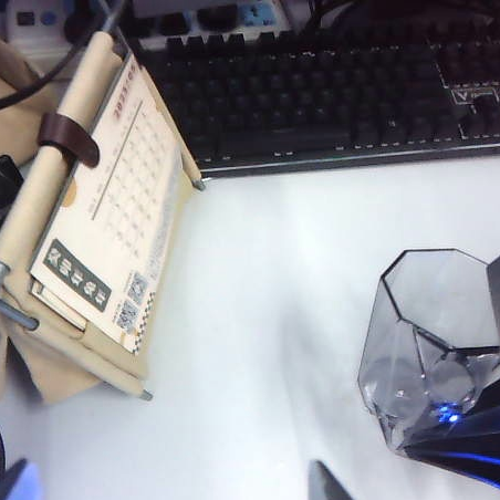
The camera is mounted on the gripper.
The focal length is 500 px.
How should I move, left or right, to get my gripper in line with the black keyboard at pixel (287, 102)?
right
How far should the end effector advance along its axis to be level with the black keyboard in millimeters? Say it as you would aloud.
three hundred ninety-six millimetres
